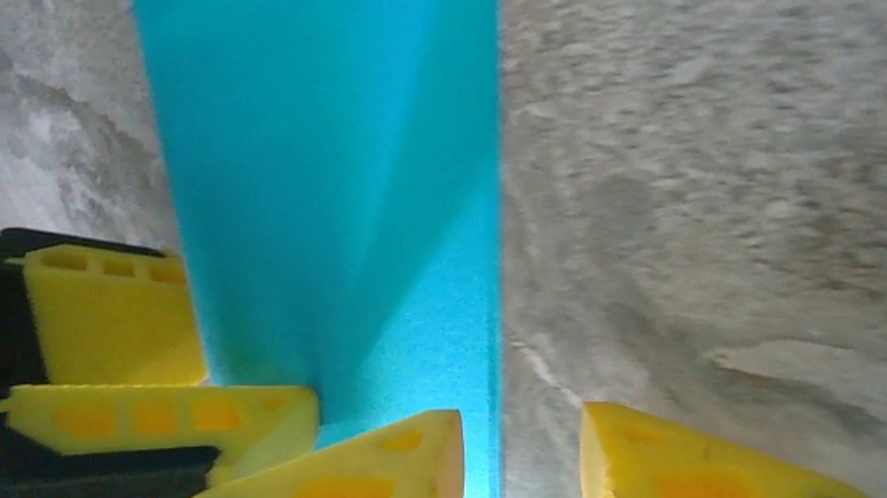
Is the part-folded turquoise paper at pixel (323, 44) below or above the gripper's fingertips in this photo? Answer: In the photo, the part-folded turquoise paper at pixel (323, 44) is above the gripper's fingertips.
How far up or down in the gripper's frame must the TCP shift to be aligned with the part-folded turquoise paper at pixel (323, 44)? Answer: The gripper should go 4.7 centimetres up.
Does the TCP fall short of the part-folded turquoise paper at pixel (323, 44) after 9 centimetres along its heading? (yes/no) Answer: No.
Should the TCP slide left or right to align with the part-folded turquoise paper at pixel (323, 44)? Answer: Left, judging by the image.
